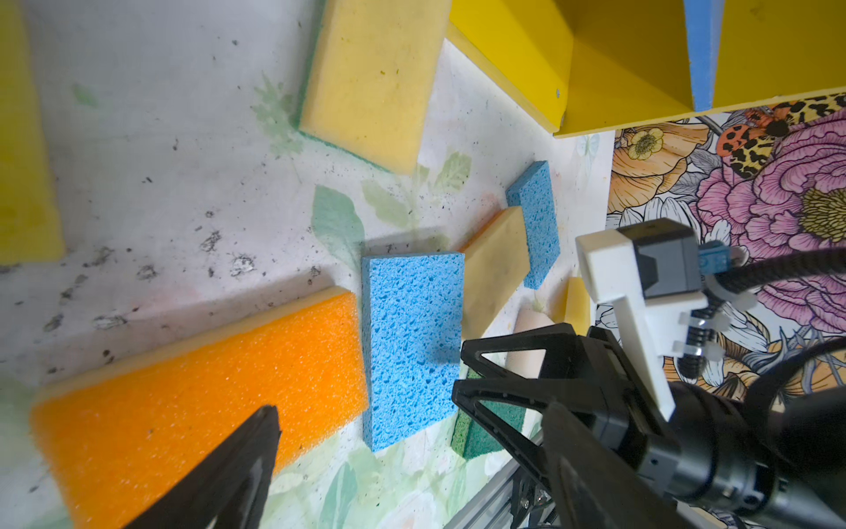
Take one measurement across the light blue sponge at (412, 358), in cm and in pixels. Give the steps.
True size ~ 12.1 cm
Edges: (412, 254), (413, 434)
Size in the image = sqrt((413 - 412)**2 + (434 - 254)**2) = 180 px
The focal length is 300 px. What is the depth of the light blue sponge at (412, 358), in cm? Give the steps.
Depth = focal length * true size / size in the image = 300 * 12.1 / 180 = 20.2 cm
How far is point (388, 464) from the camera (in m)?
0.22
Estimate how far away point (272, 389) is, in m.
0.14
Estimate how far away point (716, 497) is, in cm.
15.1
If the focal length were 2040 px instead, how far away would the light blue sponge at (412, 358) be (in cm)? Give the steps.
Depth = focal length * true size / size in the image = 2040 * 12.1 / 180 = 137.1 cm
